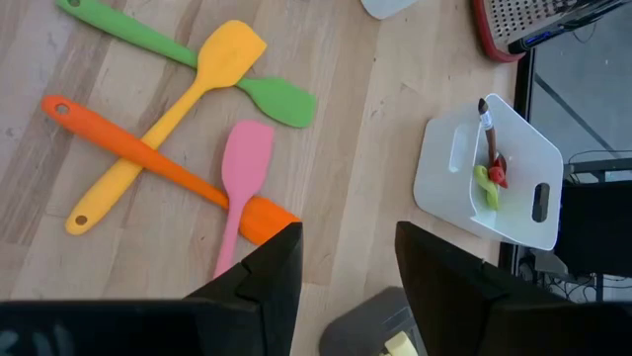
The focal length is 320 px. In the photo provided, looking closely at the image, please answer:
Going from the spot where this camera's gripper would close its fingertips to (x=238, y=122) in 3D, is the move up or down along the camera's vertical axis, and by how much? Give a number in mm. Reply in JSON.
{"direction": "up", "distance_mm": 70}

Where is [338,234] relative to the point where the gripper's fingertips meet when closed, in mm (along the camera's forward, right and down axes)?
(220, 10, 37)

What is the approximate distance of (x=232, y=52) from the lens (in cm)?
26.9

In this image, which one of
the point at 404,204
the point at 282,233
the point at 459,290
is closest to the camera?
the point at 459,290

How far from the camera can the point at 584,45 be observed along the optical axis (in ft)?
9.67

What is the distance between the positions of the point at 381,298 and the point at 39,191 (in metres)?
0.31

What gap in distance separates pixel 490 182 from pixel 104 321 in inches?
14.05

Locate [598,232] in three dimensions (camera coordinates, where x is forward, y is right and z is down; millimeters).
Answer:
(1510, 1342, 249)

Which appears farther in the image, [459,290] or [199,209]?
[199,209]

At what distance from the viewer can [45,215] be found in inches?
8.18

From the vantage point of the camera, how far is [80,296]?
21.3 centimetres

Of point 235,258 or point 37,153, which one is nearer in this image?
point 37,153

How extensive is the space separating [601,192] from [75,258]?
6.848 ft

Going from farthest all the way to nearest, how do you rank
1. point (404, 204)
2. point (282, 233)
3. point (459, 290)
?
point (404, 204) > point (282, 233) > point (459, 290)

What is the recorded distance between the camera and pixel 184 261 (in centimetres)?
24.9

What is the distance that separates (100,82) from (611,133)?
13.408 feet

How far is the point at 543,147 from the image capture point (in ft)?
1.41

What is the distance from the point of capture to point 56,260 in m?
0.21

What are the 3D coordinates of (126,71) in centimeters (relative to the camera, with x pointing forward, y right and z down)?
(23.7, -14.3, -8.1)

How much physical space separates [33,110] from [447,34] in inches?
18.77

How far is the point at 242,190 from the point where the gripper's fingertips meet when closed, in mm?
170

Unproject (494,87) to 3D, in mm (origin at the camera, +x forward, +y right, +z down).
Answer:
(516, 287, -151)

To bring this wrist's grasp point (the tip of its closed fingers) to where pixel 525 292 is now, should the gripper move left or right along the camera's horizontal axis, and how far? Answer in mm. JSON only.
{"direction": "right", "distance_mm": 29}

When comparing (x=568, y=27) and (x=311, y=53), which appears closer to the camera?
(x=311, y=53)

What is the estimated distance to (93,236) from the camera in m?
0.22

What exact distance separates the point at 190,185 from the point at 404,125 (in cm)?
26.5

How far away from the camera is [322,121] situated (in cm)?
33.0
